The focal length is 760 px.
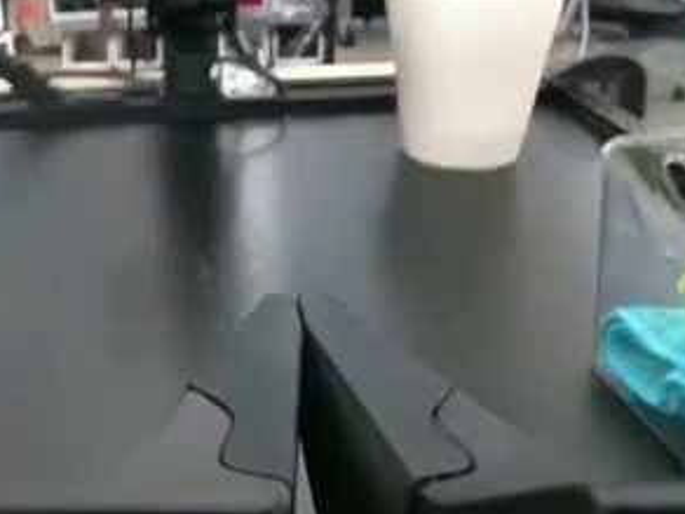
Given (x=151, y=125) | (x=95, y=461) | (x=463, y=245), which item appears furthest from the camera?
(x=151, y=125)

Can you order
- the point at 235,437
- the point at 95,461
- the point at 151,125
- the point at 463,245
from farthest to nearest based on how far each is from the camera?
the point at 151,125 > the point at 463,245 > the point at 95,461 > the point at 235,437

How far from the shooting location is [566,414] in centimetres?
36.3

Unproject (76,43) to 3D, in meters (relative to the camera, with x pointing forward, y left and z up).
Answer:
(2.061, 0.756, 0.608)

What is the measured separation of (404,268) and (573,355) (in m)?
0.11

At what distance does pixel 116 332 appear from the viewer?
38.9cm

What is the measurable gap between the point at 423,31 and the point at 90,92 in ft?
1.06

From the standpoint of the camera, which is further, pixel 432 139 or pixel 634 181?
pixel 432 139

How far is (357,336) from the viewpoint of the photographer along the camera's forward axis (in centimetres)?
9.2

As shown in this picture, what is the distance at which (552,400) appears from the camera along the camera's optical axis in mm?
371

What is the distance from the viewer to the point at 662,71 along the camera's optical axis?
12.011ft

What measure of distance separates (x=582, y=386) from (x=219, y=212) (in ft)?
0.83

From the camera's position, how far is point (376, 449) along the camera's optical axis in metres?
0.07

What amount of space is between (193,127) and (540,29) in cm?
29.3

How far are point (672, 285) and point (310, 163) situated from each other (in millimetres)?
324

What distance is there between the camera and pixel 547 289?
1.499 feet

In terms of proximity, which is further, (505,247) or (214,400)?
(505,247)

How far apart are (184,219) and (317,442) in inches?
16.99

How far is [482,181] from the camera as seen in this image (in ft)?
1.93

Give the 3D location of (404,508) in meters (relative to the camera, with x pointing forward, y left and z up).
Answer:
(0.064, -0.005, -0.020)

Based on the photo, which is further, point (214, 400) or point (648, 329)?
point (648, 329)

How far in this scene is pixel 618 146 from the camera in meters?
0.35

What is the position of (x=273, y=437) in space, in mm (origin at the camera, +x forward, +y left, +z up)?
(67, 6, -15)
